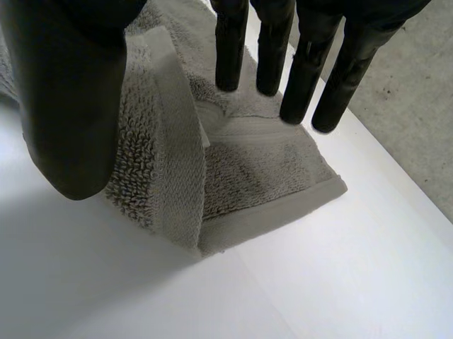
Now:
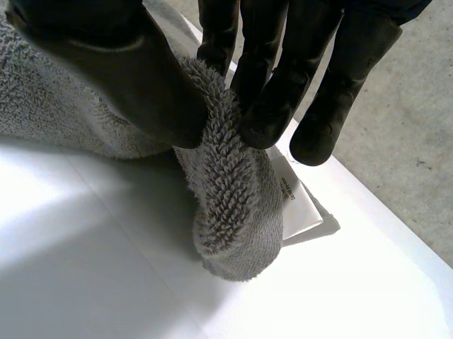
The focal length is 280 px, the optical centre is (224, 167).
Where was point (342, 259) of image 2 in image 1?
[391, 251]
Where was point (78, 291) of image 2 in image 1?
[172, 255]
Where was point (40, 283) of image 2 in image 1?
[143, 245]
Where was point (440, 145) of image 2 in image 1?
out of view
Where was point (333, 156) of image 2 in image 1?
[380, 144]
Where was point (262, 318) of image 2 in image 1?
[321, 298]
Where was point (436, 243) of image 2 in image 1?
out of view
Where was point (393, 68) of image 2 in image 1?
out of view
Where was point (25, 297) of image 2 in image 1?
[134, 256]
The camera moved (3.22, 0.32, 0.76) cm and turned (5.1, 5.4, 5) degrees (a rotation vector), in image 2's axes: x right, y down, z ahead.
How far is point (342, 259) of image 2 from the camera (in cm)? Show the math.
In image 1: (391, 251)
Lens distortion: small
Without the rotation = (391, 251) rotated by (-5.1, -5.4, -5) degrees = (369, 260)
Disparity in x = 369 - 342 = 27 px
Pixels from centre = 369 - 224 = 145 px
Depth = (focal length * move right - pixels from centre * move ahead) / disparity = (280 * 3.22 - 145 * 0.76) / 27 = (901.6 - 110.2) / 27 = 791.4 / 27 = 29.3 cm
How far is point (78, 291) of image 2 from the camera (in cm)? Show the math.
In image 1: (172, 255)
Lens distortion: small
Without the rotation = (172, 255) rotated by (-5.1, -5.4, -5) degrees = (151, 291)
Disparity in x = 151 - 78 = 73 px
Pixels from centre = 151 - 224 = -73 px
Depth = (focal length * move right - pixels from centre * move ahead) / disparity = (280 * 3.22 - (-73) * 0.76) / 73 = (901.6 - (-55.48)) / 73 = 957.08 / 73 = 13.1 cm
